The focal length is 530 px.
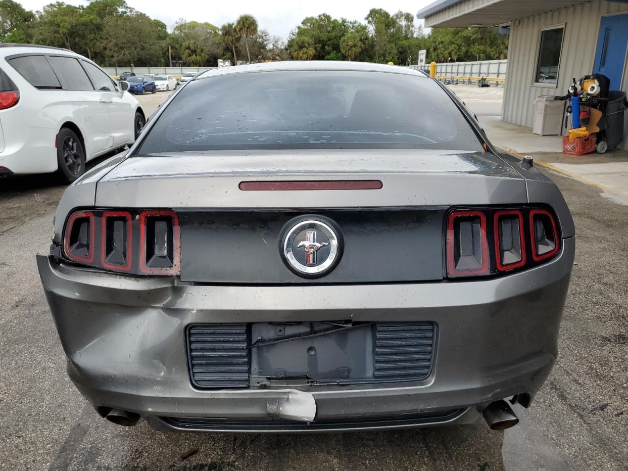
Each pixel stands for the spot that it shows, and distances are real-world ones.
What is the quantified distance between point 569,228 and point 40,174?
7502mm

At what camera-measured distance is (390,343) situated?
1.67 m

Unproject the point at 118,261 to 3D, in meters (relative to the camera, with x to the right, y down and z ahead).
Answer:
(-0.64, 0.08, 1.72)

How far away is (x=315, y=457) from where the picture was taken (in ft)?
7.10

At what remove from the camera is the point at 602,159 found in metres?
9.21

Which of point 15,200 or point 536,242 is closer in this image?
point 536,242

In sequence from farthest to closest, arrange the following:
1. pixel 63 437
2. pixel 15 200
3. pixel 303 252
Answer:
1. pixel 15 200
2. pixel 63 437
3. pixel 303 252

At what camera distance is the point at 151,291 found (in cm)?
166

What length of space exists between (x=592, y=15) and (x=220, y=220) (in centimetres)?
1184

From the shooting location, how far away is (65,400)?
2.58 meters

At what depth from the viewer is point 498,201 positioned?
168 centimetres

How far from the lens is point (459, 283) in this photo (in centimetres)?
167

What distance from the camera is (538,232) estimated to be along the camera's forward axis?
5.98 feet

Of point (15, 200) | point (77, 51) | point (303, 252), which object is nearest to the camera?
point (303, 252)

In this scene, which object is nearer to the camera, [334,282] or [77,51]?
[334,282]

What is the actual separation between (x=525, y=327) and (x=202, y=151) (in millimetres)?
1372

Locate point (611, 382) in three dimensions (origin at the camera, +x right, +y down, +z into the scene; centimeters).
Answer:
(151, 75, 268)

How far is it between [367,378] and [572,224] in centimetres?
94

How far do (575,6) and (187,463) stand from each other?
41.9ft

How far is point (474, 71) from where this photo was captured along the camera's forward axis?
46.6m

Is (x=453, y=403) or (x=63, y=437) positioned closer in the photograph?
(x=453, y=403)

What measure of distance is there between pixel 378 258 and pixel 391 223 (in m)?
0.12

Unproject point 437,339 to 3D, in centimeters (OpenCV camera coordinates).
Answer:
(39, 33, 167)
